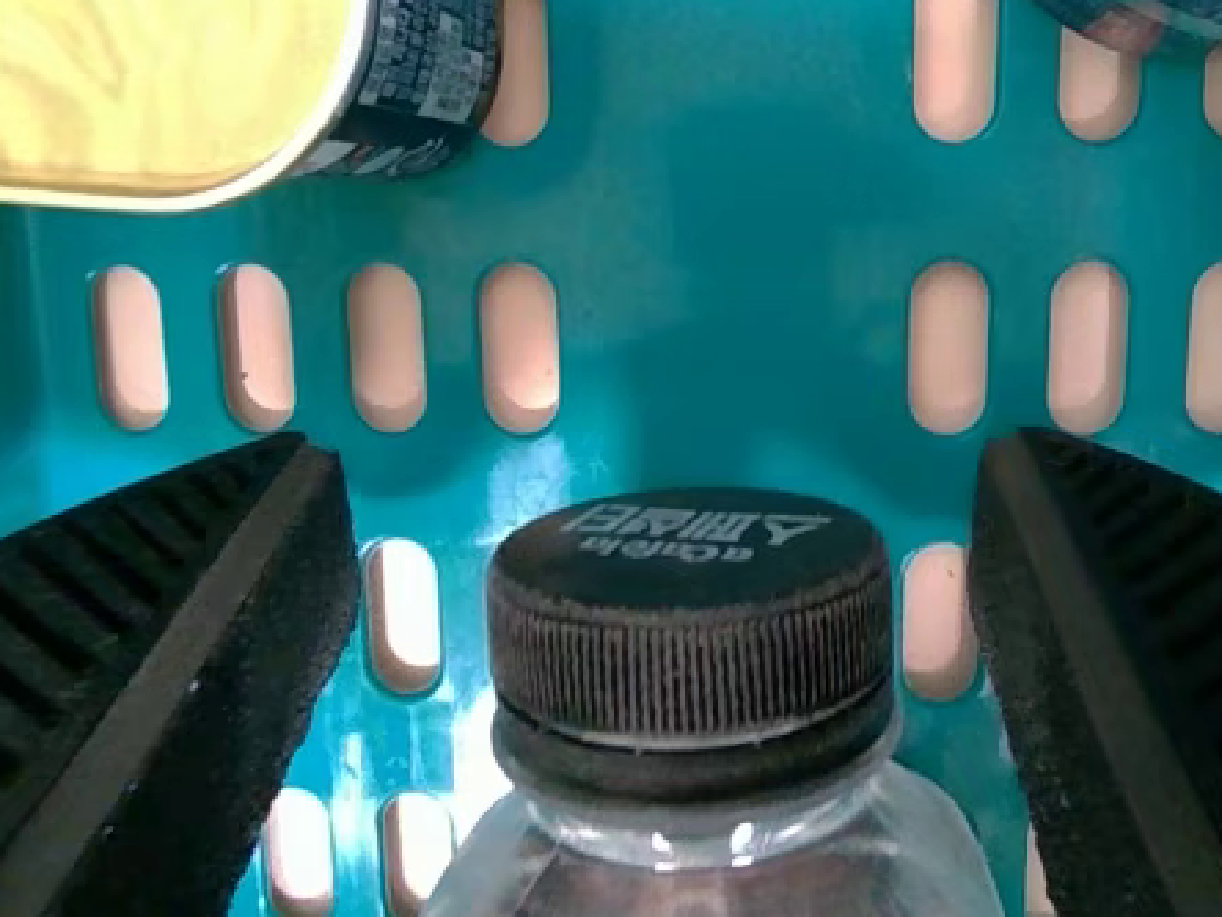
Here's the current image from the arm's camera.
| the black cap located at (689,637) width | 3.7 cm. |
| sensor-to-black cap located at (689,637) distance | 8.9 cm. |
